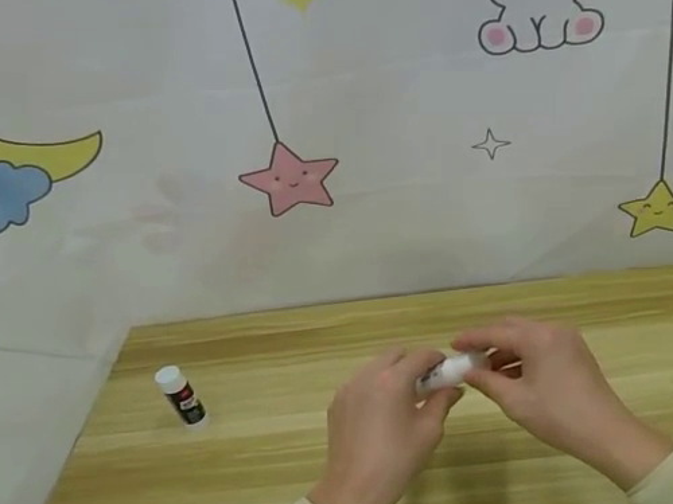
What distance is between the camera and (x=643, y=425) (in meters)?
0.418

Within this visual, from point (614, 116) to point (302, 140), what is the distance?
12.69 inches

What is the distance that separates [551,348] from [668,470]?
11.2cm

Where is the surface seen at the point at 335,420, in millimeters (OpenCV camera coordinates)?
(0, 138, 490)

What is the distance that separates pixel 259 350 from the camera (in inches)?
31.97

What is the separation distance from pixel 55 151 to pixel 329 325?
362mm

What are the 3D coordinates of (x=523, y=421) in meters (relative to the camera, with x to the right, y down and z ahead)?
(0.131, 0.132, 0.448)

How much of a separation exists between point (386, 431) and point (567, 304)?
1.209 ft

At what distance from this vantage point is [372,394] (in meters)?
0.473

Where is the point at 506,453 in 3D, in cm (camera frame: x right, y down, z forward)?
(15.8, 21.0, 60.0)

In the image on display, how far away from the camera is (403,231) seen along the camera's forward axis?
77.6cm

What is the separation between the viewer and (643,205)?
2.314ft

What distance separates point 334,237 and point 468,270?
0.172 meters

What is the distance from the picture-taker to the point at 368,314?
2.682ft

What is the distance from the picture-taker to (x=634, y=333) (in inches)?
26.57

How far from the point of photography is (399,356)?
523 millimetres

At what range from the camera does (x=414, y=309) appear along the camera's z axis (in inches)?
31.47

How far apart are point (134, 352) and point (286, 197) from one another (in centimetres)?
30.1
